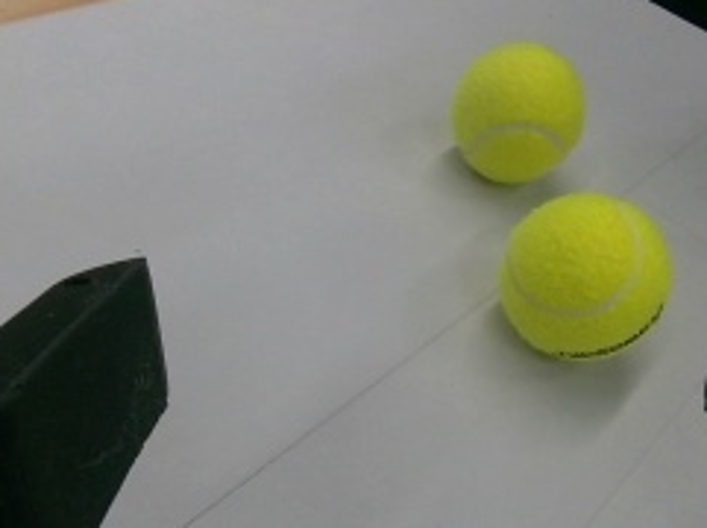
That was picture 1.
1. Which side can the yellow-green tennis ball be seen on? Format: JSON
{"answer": "right"}
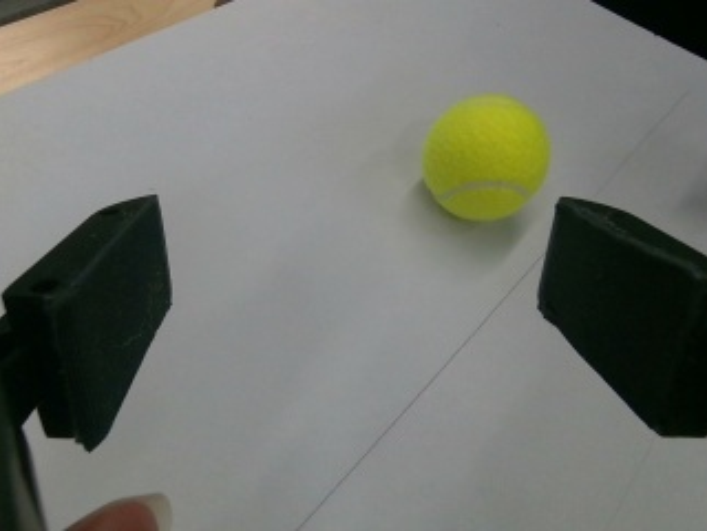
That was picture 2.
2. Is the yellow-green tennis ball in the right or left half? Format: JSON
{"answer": "right"}
